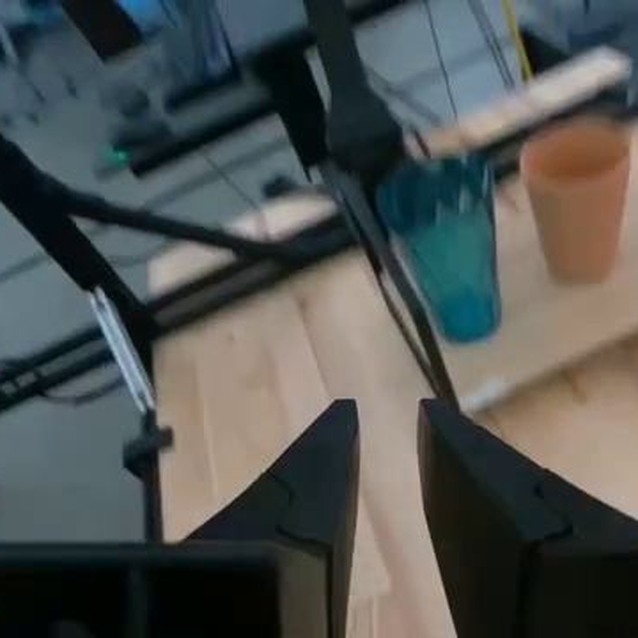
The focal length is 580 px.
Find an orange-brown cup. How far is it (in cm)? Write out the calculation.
Pixel: (576, 158)
Edges: (575, 119), (575, 282)
Size in the image = 282 - 119 = 163 px
Physical size ≈ 14.3 cm
Distance from the camera = focal length × physical size / size in the image = 580 × 14.3 / 163 = 50.9 cm
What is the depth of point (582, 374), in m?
0.53
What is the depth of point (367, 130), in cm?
55.5
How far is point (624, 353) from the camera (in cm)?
52.4
